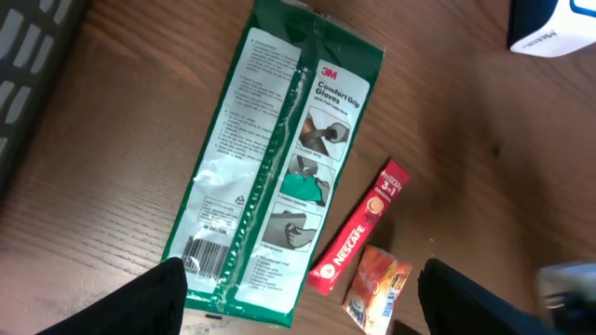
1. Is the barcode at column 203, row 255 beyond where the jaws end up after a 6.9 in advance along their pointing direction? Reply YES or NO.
NO
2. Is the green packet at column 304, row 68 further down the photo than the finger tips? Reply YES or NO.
NO
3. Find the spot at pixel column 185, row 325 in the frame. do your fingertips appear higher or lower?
higher
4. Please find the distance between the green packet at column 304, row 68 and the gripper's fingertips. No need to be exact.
9 in
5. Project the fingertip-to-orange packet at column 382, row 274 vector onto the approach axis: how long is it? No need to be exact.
6 in
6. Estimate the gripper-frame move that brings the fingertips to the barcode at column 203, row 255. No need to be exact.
left by 3 in; down by 5 in; forward by 5 in
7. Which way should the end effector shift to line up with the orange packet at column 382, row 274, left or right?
right
